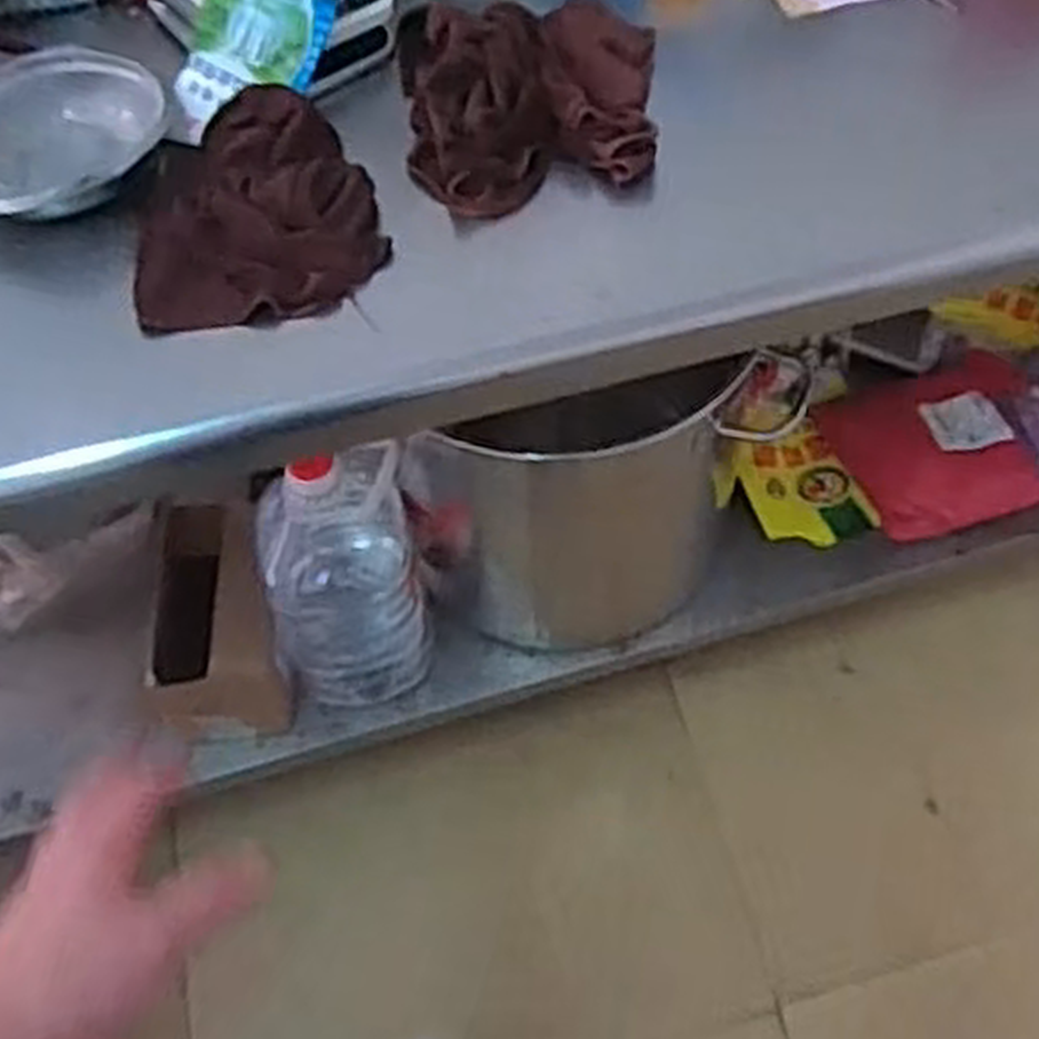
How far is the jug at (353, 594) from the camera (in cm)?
131.1
